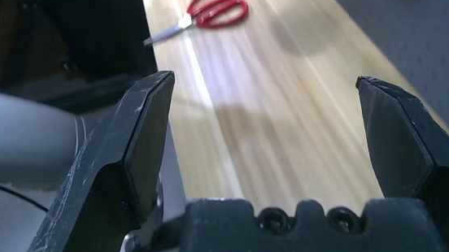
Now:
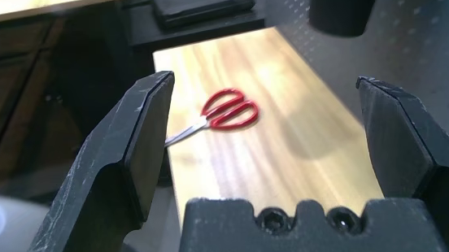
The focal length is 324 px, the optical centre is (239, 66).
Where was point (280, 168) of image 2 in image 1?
[270, 65]
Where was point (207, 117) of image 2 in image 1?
[193, 16]
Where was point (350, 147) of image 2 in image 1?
[342, 42]
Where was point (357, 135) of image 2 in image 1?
[349, 32]
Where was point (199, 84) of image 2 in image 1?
out of view
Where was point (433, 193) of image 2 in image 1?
on the gripper
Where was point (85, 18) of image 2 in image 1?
out of view
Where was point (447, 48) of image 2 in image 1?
out of view
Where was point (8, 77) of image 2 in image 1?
out of view
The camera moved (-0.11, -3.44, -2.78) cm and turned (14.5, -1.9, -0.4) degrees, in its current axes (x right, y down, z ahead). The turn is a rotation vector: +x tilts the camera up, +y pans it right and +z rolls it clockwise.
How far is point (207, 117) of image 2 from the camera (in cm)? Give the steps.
Same point in image 1: (193, 16)
Lens distortion: small
Corrected for the turn = (193, 16) rotated by (-14.5, 1.9, 0.4) degrees = (204, 98)
Shift in y = 98 − 117 = -19 px
Pixels from centre = 98 − 66 = 32 px
Depth = (focal length × move down − pixels from centre × move ahead) / shift = (324 × (-3.44) − 32 × (-2.78)) / (-19) = (-1114.56 − (-88.96)) / (-19) = -1025.6 / (-19) = 54.0 cm
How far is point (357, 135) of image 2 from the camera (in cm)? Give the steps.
Same point in image 1: (349, 32)
Lens distortion: small
Corrected for the turn = (349, 32) rotated by (-14.5, 1.9, 0.4) degrees = (362, 115)
Shift in y = 115 − 135 = -20 px
Pixels from centre = 115 − 66 = 49 px
Depth = (focal length × move down − pixels from centre × move ahead) / shift = (324 × (-3.44) − 49 × (-2.78)) / (-20) = (-1114.56 − (-136.22)) / (-20) = -978.34 / (-20) = 48.9 cm
